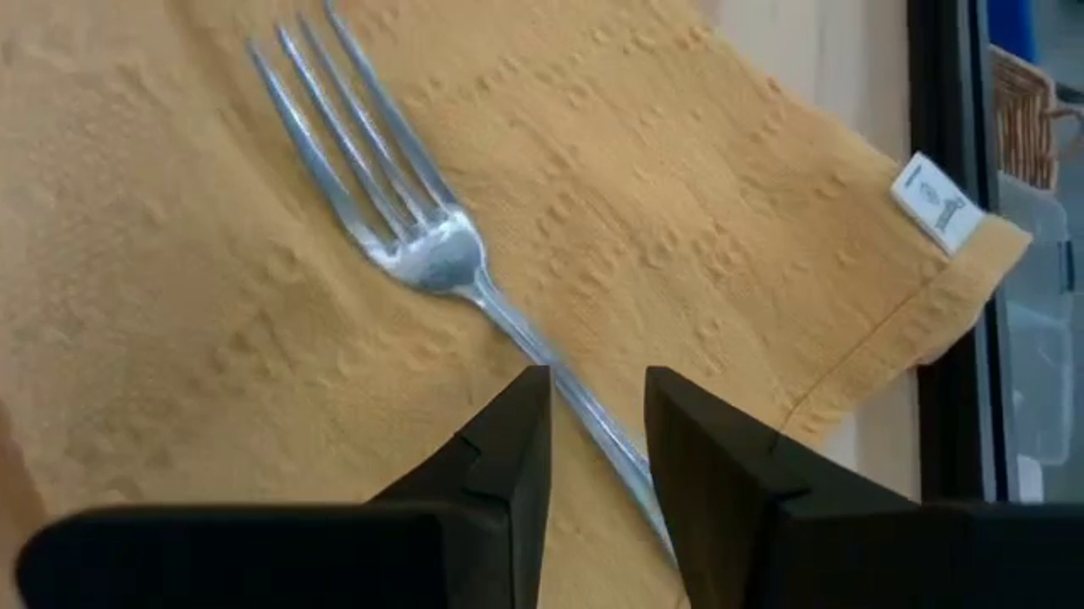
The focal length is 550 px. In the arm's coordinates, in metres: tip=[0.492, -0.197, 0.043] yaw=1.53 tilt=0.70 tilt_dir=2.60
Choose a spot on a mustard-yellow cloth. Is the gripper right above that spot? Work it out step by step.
Mustard-yellow cloth: at (231, 369)
Spot straight below the gripper: (530, 405)
Gap right in the image ≈ -0.068 m
Gap up in the image ≈ 0.005 m
Image right, in the arm's axes = (cos(yaw), sin(yaw)) = (cos(1.53), sin(1.53)) = (0.041, 0.999)
Image up, in the arm's axes = (-sin(yaw), cos(yaw)) = (-0.999, 0.041)
Move = gap right × image right + gap up × image up = -0.068 × (0.041, 0.999) + 0.005 × (-0.999, 0.041) = (-0.008, -0.068) m
Target = tip + move = (0.492, -0.197) + (-0.008, -0.068) = (0.484, -0.265) m
Distance to move = √((-0.008)² + (-0.068)²) = 0.068 m
Lined up (within 0.02 m)? 0.068 ≥ 0.02, so no
